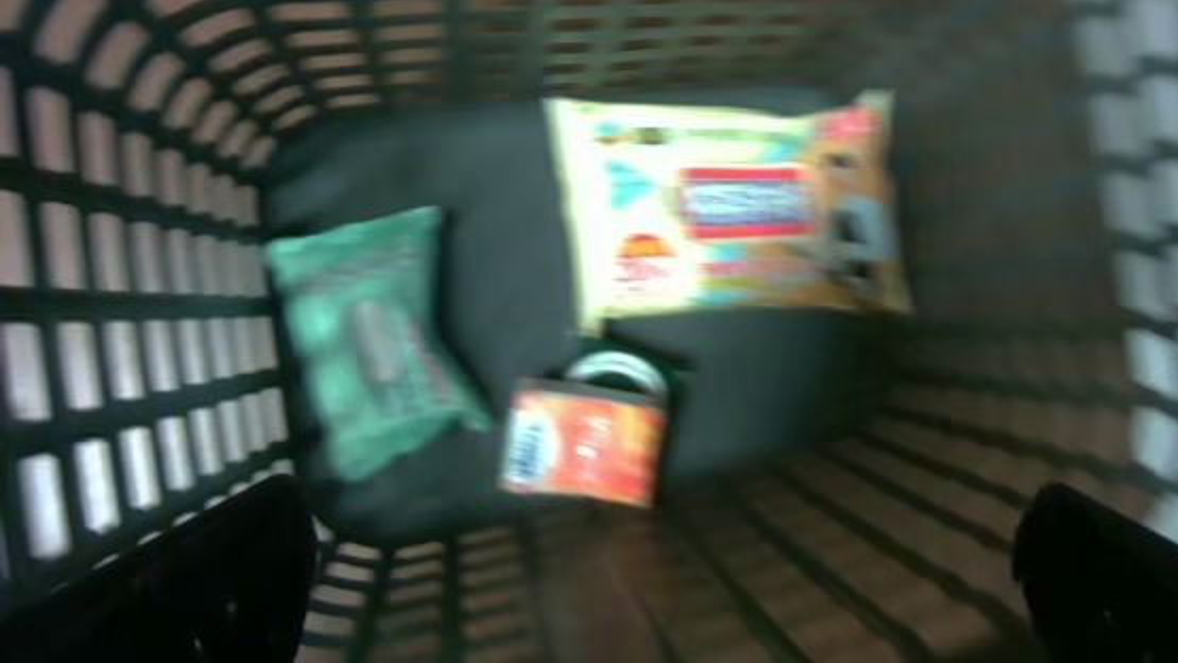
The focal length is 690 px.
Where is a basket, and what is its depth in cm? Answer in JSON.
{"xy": [228, 26], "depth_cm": 25.4}
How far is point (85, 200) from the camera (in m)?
0.213
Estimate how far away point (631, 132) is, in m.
0.400
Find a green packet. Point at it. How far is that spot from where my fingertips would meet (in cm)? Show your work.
Where the fingertips would meet: pixel (677, 525), depth ≈ 9.5 cm
Green packet: pixel (389, 387), depth ≈ 34.2 cm
Forward = object depth - fingertip depth = 34.2 - 9.5 = 24.7 cm
Right of the fingertips ≈ -14.6 cm
Down from the fingertips ≈ 1.9 cm
Distance = √(forward² + right² + down²) = √(24.7² + (-14.6)² + 1.9²) = 28.8 cm
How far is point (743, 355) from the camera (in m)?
0.430
